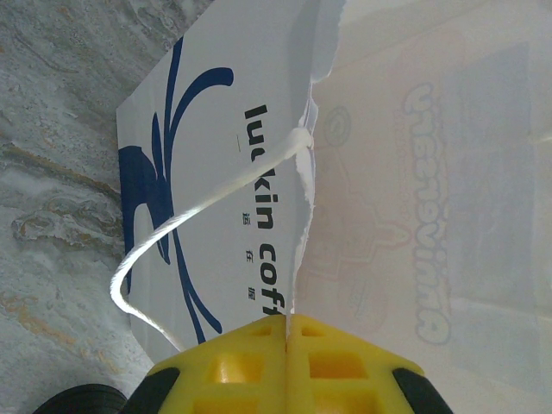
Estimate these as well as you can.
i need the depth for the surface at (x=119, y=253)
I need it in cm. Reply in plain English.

Measured from the camera, the surface at (x=119, y=253) is 31.4cm away.

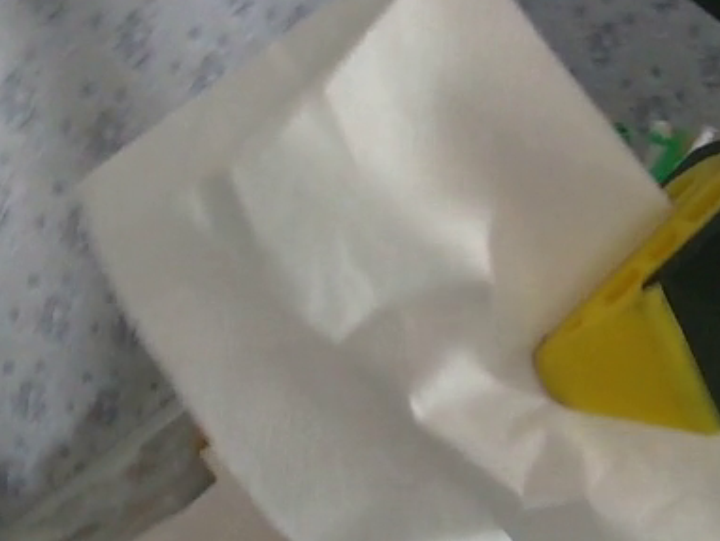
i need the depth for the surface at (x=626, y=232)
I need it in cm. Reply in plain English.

Measured from the camera, the surface at (x=626, y=232) is 17.4cm away.

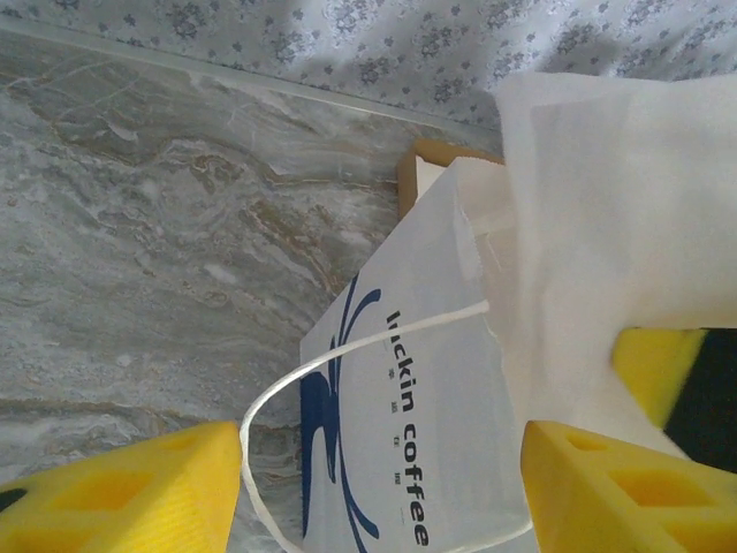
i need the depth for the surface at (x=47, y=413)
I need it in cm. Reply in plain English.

Measured from the camera, the surface at (x=47, y=413) is 34.3cm away.

